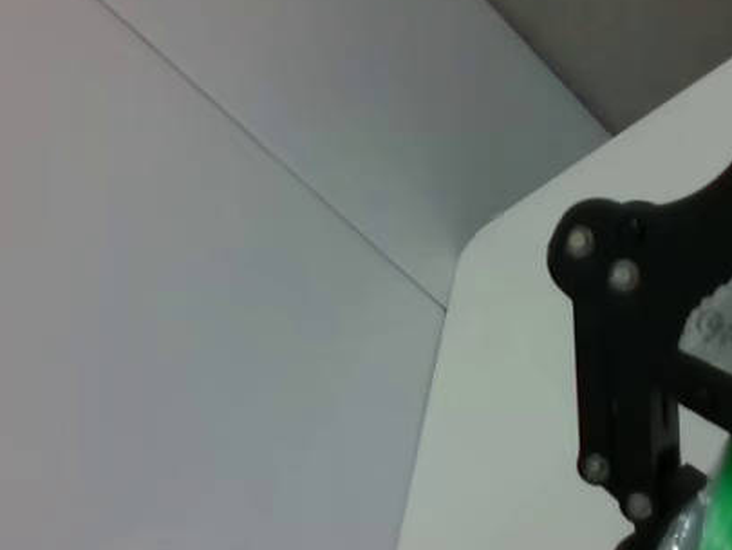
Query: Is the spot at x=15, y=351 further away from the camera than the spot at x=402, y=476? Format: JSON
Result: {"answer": false}
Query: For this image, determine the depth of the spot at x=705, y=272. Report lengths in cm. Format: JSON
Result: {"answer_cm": 13.8}
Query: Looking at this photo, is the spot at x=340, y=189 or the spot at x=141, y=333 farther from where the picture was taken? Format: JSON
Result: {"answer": "spot at x=340, y=189"}
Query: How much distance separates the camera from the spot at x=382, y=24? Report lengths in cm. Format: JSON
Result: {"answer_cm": 68.1}
